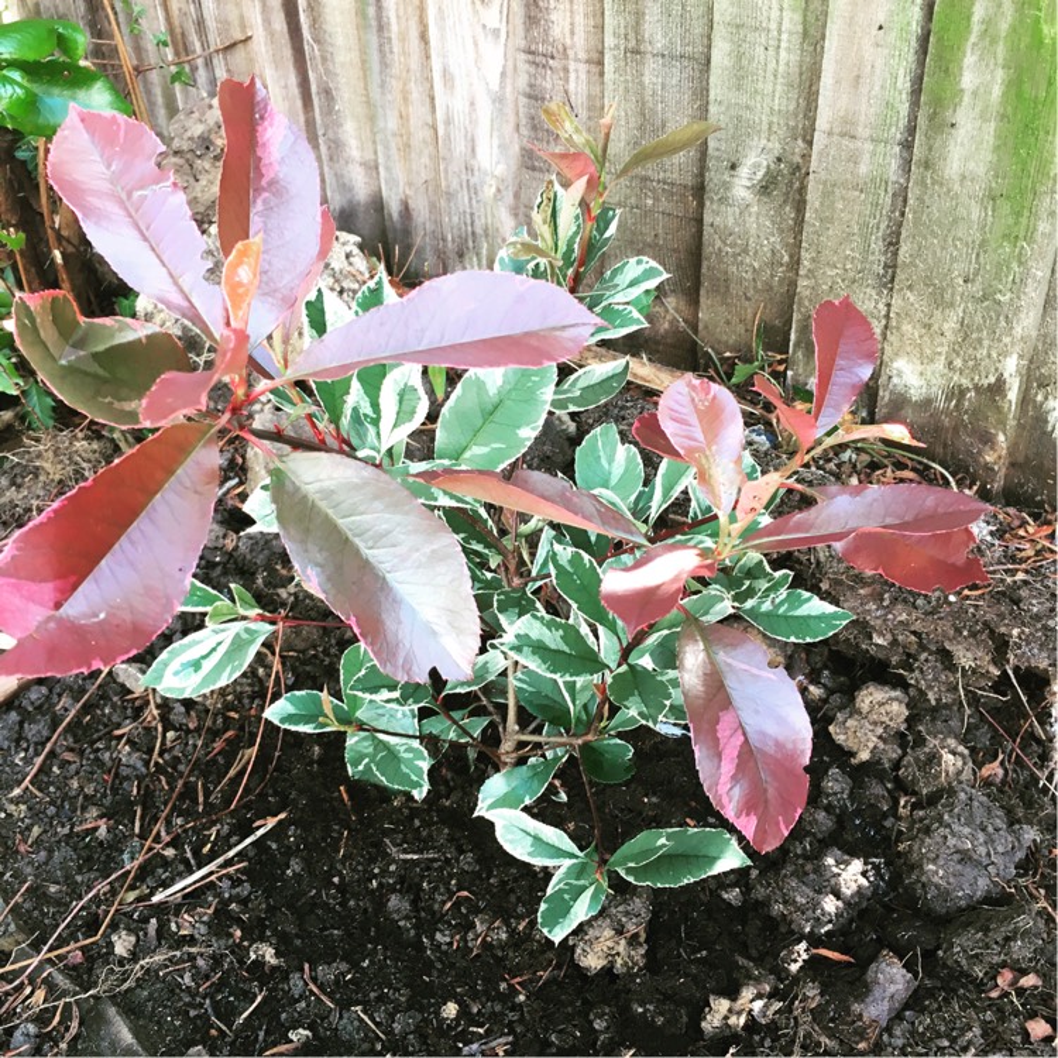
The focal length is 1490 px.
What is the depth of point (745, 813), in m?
0.517
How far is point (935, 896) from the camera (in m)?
0.663
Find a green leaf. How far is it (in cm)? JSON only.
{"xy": [676, 856], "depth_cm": 63.4}
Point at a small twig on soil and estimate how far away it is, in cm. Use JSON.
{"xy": [217, 861], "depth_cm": 69.6}
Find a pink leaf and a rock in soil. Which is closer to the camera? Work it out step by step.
Pink leaf: at (459, 329), depth ≈ 48.2 cm
Rock in soil: at (961, 852), depth ≈ 67.0 cm
Compare the depths: 48.2 < 67.0
Closer: pink leaf
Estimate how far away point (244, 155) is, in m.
0.507
